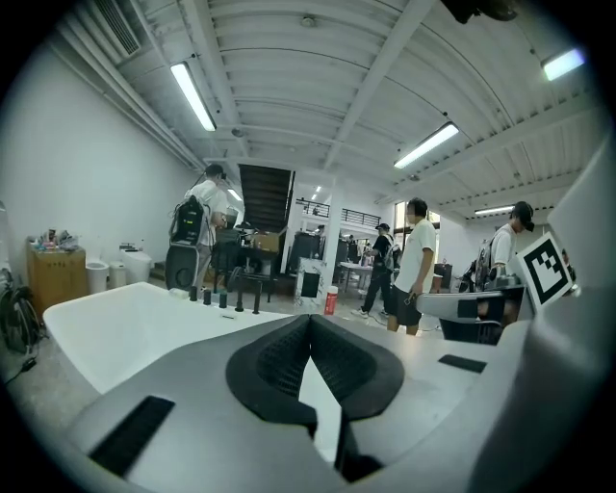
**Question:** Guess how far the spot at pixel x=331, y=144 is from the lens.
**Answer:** 319 centimetres

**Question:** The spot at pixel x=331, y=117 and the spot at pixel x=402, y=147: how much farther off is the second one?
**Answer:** 37 centimetres

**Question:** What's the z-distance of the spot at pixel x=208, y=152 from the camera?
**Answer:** 362 centimetres

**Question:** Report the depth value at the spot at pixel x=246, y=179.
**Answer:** 463 centimetres

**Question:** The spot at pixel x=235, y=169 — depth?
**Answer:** 431 centimetres

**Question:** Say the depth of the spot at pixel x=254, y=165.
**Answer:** 398 centimetres

